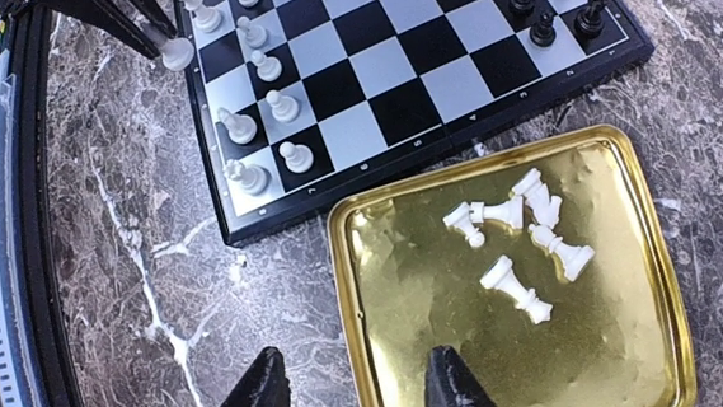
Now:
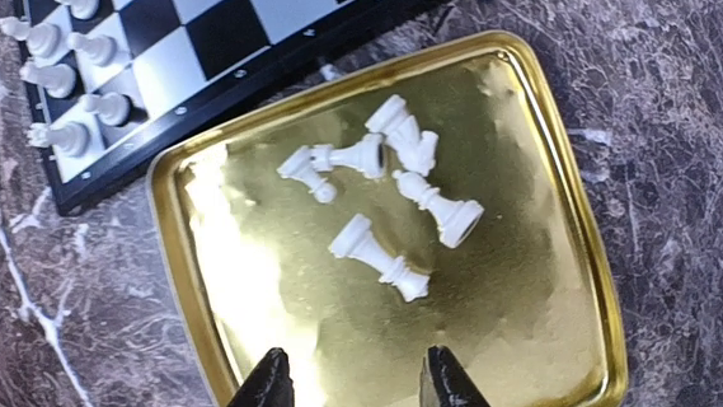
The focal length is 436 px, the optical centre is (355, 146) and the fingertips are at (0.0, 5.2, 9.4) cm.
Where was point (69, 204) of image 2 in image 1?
[238, 235]
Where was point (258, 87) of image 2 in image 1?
[431, 155]
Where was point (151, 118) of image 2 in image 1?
[336, 170]
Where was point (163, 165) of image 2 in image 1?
[339, 211]
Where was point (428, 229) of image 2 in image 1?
[552, 268]
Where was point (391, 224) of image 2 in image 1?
[523, 265]
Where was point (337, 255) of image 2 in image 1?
[486, 286]
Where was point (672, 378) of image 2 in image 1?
out of view
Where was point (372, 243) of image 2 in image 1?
[513, 278]
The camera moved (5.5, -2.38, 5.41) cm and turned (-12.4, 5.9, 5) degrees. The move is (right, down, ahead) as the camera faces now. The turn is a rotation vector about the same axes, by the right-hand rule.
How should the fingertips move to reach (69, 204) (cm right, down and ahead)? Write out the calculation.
Same point in image 1: (238, 235)
Lens distortion: too large to triangulate
Depth by eye ≈ 18.6 cm
Right of the camera ≈ -14.4 cm
Down from the camera ≈ 2.9 cm
From the fingertips = (right, down, depth) − fingertips = (-14.4, 2.9, 18.6) − (0.0, 5.2, 9.4) = (-14.4, -2.3, 9.2) cm
Between the fingers? no
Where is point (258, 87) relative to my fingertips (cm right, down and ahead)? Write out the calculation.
Same point in image 1: (431, 155)
Lens distortion: small
Corrected for the turn = (431, 155) rotated by (12.4, -5.9, -5) degrees = (383, 55)
Disparity in x = 383 − 258 = 125 px
Pixels from centre = 383 − 355 = 28 px
Depth = (focal length × move right − pixels from centre × move ahead) ÷ disparity = (436 × 5.5 − 28 × 5.41) ÷ 125 = (2398 − 151.48) ÷ 125 = 2246.52 ÷ 125 = 18.0 cm
Right of the camera = (x − centre x) × depth ÷ focal length = (258 − 355) × 18.0 ÷ 436 = -4.0 cm
Down from the camera = (y − centre y) × depth ÷ focal length = (87 − 146) × 18.0 ÷ 436 = -2.4 cm
From the fingertips = (right, down, depth) − fingertips = (-4.0, -2.4, 18.0) − (0.0, 5.2, 9.4) = (-4.0, -7.6, 8.6) cm
Between the fingers? no
